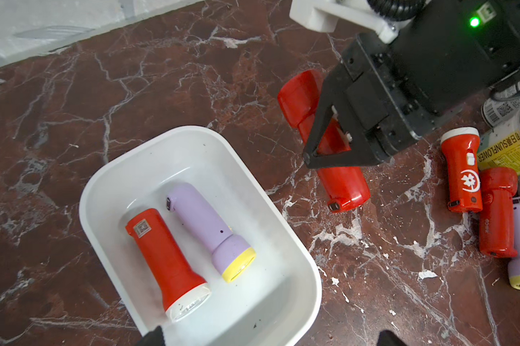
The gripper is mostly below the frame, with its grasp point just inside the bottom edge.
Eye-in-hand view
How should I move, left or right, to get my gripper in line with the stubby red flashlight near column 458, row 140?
Right, no doubt.
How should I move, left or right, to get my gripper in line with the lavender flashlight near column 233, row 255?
Left, no doubt.
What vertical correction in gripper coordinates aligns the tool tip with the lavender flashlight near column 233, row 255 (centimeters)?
You'd move 7.6 cm down.
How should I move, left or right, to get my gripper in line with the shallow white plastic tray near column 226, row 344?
Left, no doubt.
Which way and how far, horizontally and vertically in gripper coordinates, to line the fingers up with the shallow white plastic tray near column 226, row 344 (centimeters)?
It's 4.8 cm left and 16.7 cm down.
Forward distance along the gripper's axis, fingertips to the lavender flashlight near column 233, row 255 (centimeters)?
Estimated 14.8 cm.
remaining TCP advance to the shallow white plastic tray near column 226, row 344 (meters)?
Something like 0.116 m.
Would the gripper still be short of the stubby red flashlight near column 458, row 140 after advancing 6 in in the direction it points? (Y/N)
Y
